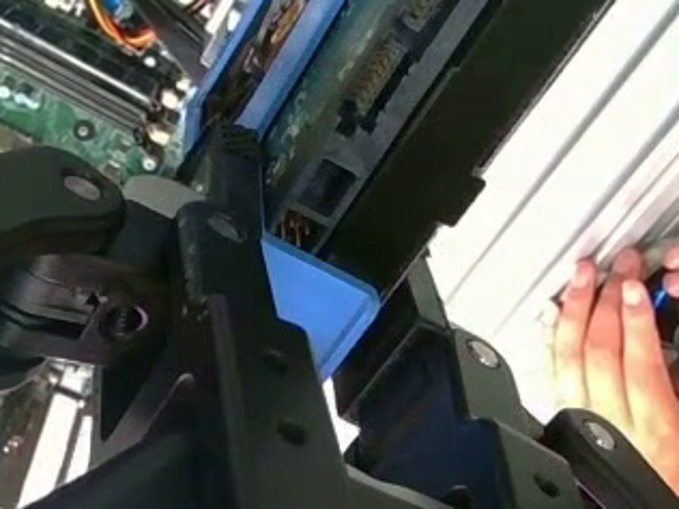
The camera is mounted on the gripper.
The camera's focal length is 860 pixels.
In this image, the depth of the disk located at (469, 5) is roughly 0.118 m.
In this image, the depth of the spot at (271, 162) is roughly 0.145 m.
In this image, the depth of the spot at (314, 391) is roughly 0.089 m.
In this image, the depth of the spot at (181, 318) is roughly 0.101 m.
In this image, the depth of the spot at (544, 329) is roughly 0.539 m.
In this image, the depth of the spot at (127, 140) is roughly 0.444 m.
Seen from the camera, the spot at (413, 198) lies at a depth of 0.129 m.
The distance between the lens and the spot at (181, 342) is 0.098 m.
